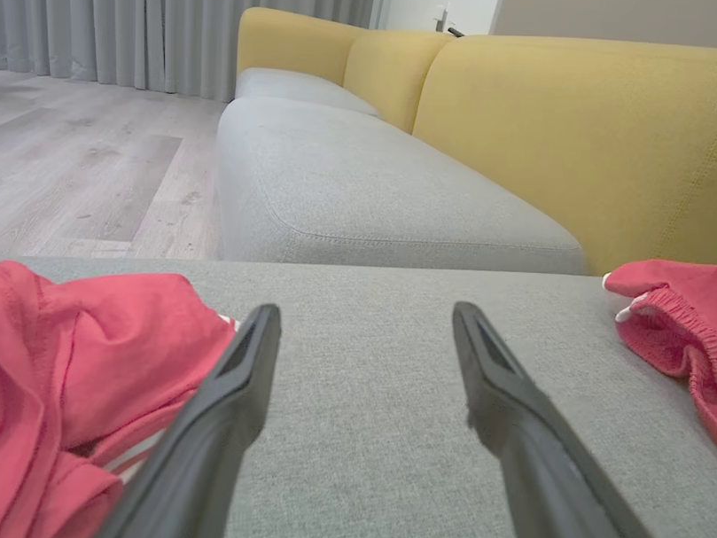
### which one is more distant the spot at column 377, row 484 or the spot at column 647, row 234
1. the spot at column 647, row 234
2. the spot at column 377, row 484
1

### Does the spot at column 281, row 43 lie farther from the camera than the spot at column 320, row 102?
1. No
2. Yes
2

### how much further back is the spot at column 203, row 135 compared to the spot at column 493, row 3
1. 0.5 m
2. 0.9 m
1

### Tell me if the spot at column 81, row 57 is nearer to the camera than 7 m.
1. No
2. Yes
2

